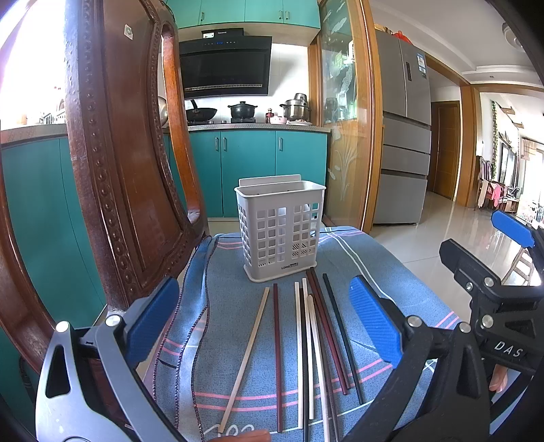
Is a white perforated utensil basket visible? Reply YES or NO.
YES
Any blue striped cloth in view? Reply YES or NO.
YES
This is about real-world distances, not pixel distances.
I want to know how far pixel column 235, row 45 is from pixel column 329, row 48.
80.8cm
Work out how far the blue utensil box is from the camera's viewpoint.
The camera can't see the blue utensil box from here.
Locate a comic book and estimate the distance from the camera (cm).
This image doesn't seem to have a comic book in it.
